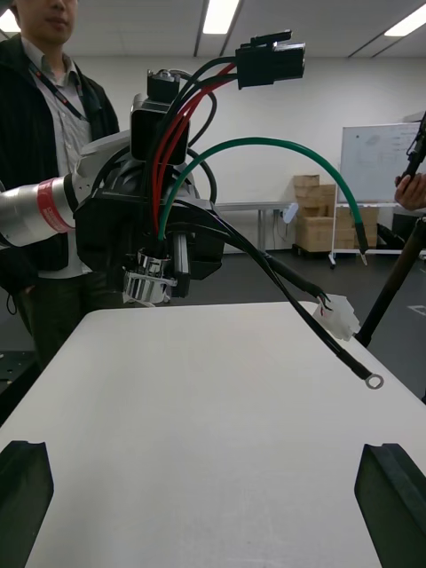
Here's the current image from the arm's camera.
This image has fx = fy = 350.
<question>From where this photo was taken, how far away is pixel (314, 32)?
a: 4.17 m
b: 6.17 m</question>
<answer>a: 4.17 m</answer>
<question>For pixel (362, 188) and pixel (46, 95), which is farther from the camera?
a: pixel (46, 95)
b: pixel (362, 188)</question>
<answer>b: pixel (362, 188)</answer>
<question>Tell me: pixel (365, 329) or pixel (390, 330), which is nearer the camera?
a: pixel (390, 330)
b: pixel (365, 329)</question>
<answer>b: pixel (365, 329)</answer>
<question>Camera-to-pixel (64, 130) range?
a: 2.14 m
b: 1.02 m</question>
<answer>b: 1.02 m</answer>
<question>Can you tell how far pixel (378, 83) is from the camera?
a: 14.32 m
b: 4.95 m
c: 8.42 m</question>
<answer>b: 4.95 m</answer>
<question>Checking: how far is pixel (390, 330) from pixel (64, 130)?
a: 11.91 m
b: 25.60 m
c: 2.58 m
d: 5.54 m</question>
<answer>c: 2.58 m</answer>
